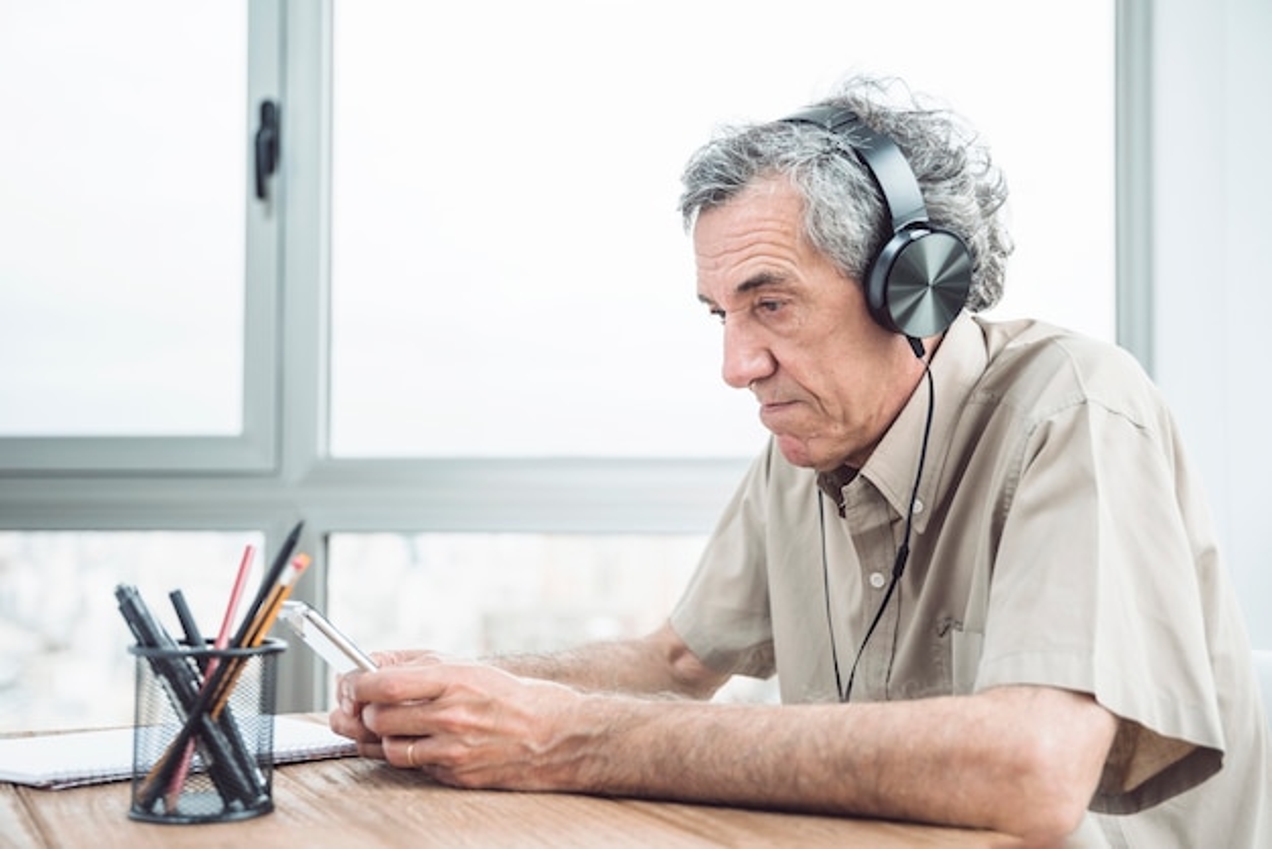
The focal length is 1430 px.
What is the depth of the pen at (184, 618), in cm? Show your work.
Edges: (172, 590), (200, 648)
Physical span across the line of sight ≈ 5.2 cm
Apparent span = √((200 − 172)² + (648 − 590)²) = 64 px
Distance = focal length × physical span ÷ apparent span = 1430 × 5.2 ÷ 64 = 116.2 cm
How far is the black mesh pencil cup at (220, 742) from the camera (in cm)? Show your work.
Edges: (209, 646), (208, 823)
Physical span across the line of sight ≈ 13.2 cm
Apparent span = √((209 − 208)² + (823 − 646)²) = 177 px
Distance = focal length × physical span ÷ apparent span = 1430 × 13.2 ÷ 177 = 106.6 cm
